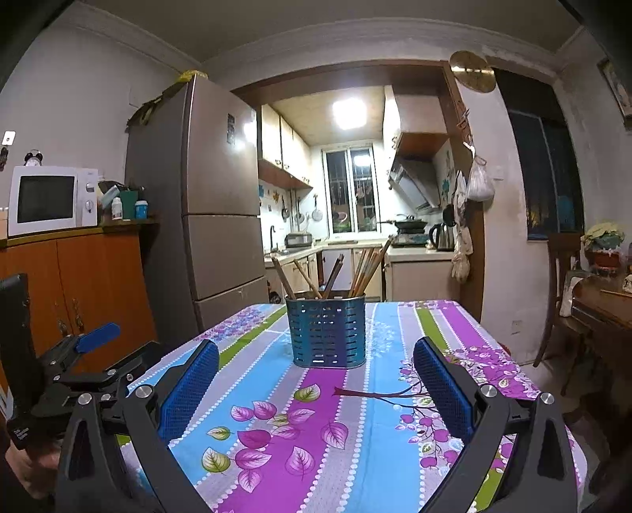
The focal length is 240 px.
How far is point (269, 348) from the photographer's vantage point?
545 mm

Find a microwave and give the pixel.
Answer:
(51, 199)

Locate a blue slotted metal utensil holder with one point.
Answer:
(327, 332)

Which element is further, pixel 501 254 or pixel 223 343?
pixel 501 254

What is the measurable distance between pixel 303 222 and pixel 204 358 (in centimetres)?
359.5

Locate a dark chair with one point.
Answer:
(561,292)

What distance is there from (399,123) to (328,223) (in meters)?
2.245

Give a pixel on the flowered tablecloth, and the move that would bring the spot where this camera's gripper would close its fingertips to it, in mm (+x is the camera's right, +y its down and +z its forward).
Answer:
(300, 434), offset (-20, 184, 140)

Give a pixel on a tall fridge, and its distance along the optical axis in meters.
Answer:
(213, 221), 0.987 meters

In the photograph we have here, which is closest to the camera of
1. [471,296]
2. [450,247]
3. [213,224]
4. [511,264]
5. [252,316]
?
[252,316]

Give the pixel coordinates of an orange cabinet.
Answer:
(79,292)

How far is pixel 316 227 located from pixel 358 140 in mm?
1484

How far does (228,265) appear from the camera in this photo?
1.078 m

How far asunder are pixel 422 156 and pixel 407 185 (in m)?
0.486

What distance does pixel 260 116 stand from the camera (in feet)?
6.060

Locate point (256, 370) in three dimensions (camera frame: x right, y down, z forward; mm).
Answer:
(-115, 203, 449)

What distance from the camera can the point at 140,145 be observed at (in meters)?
0.932

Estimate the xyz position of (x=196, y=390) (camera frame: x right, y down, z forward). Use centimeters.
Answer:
(-5.1, 5.3, 8.7)

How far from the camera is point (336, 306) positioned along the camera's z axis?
1.385 ft

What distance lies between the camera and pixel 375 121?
2.553 metres

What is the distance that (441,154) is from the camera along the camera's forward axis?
1.720 meters

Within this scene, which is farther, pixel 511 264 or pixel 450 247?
pixel 450 247

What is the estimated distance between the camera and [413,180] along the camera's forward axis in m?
2.019
